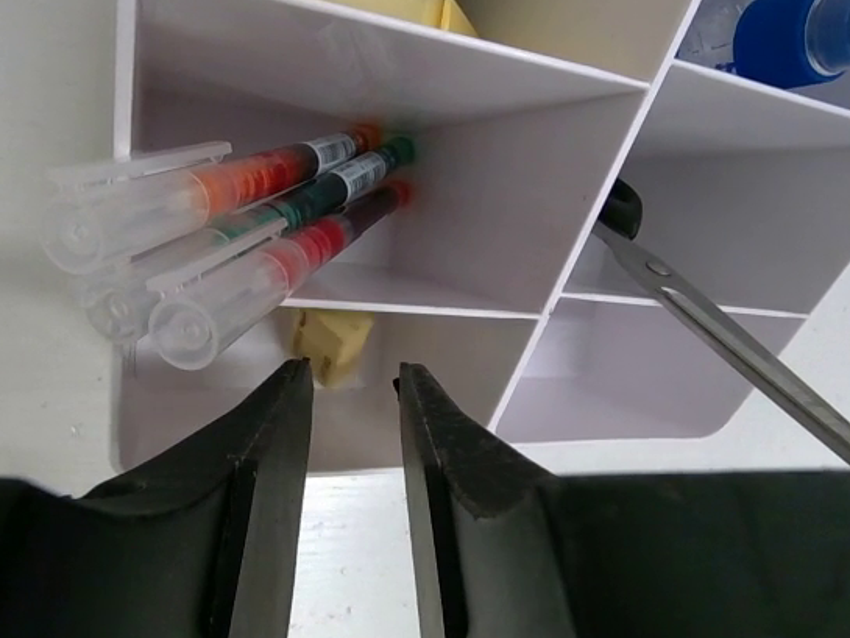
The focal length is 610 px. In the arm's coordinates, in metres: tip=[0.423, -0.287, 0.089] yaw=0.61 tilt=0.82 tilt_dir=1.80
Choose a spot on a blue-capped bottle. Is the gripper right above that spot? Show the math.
Blue-capped bottle: at (796, 38)
Where the gripper would land: (288, 328)
Gap right in the image: about 0.093 m
Gap up in the image: about 0.078 m
Image right, in the arm's axes = (cos(yaw), sin(yaw)) = (cos(0.61), sin(0.61)) = (0.820, 0.573)
Image up, in the arm's axes = (-sin(yaw), cos(yaw)) = (-0.573, 0.820)
Move = gap right * image right + gap up * image up = 0.093 * (0.820, 0.573) + 0.078 * (-0.573, 0.820) = (0.032, 0.117) m
Goal = tip + move = (0.423, -0.287) + (0.032, 0.117) = (0.455, -0.170) m
Distance to move = sqrt(0.032^2 + 0.117^2) = 0.121 m
Lined up (within 0.02 m)? 0.121 >= 0.02, so no
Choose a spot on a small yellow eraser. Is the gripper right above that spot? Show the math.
Small yellow eraser: at (328, 331)
Where the gripper would land: (288, 328)
Gap right in the image: about 0.006 m
Gap up in the image: about 0.003 m
Image right, in the arm's axes = (cos(yaw), sin(yaw)) = (cos(0.61), sin(0.61)) = (0.820, 0.573)
Image up, in the arm's axes = (-sin(yaw), cos(yaw)) = (-0.573, 0.820)
Move = gap right * image right + gap up * image up = 0.006 * (0.820, 0.573) + 0.003 * (-0.573, 0.820) = (0.003, 0.006) m
Goal = tip + move = (0.423, -0.287) + (0.003, 0.006) = (0.426, -0.281) m
Distance to move = sqrt(0.003^2 + 0.006^2) = 0.007 m
Lined up (within 0.02 m)? 0.007 < 0.02, so yes
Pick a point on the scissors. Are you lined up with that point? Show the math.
Scissors: at (618, 225)
Where the gripper would land: (288, 328)
Gap right in the image: about 0.093 m
Gap up in the image: about 0.035 m
Image right, in the arm's axes = (cos(yaw), sin(yaw)) = (cos(0.61), sin(0.61)) = (0.820, 0.573)
Image up, in the arm's axes = (-sin(yaw), cos(yaw)) = (-0.573, 0.820)
Move = gap right * image right + gap up * image up = 0.093 * (0.820, 0.573) + 0.035 * (-0.573, 0.820) = (0.056, 0.082) m
Goal = tip + move = (0.423, -0.287) + (0.056, 0.082) = (0.479, -0.205) m
Distance to move = sqrt(0.056^2 + 0.082^2) = 0.099 m
Lined up (within 0.02 m)? 0.099 >= 0.02, so no
